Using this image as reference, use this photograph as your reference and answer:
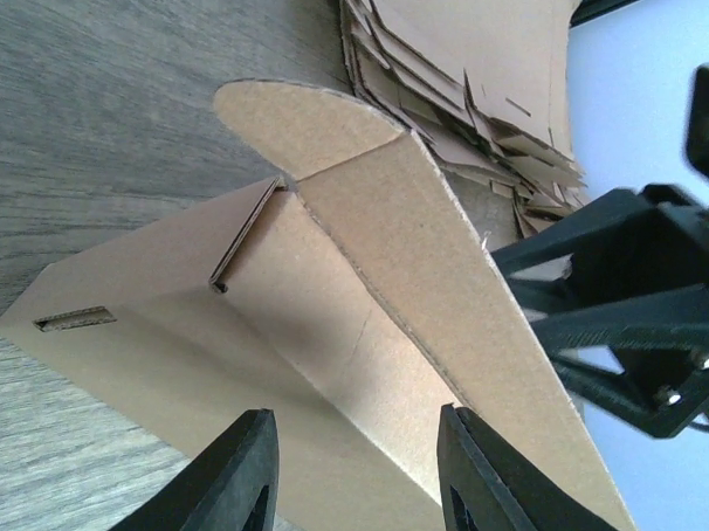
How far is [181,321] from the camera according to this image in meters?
0.098

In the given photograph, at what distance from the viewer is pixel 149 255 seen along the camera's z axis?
11.6cm

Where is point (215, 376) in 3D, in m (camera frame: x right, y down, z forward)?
(-0.035, 0.028, 0.115)

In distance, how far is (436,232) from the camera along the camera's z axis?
8.1 cm

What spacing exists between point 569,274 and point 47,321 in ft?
0.687

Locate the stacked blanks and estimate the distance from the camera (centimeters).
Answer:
(468, 66), 41.6 centimeters

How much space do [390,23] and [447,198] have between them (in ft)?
0.995

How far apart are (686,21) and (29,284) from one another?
874 mm

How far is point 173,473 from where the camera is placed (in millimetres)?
203

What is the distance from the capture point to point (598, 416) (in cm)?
73.0

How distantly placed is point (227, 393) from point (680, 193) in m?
0.206

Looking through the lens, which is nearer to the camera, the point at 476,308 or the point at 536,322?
the point at 476,308

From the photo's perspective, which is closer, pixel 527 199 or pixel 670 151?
pixel 527 199

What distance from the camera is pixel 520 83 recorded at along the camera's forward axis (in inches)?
18.87

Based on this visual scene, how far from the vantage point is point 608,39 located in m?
0.737

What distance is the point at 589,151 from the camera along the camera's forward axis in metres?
0.753

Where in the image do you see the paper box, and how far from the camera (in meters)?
(364, 323), 0.105 meters

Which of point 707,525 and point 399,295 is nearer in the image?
point 399,295

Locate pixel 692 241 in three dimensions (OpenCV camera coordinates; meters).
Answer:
(0.127, -0.009, 0.171)
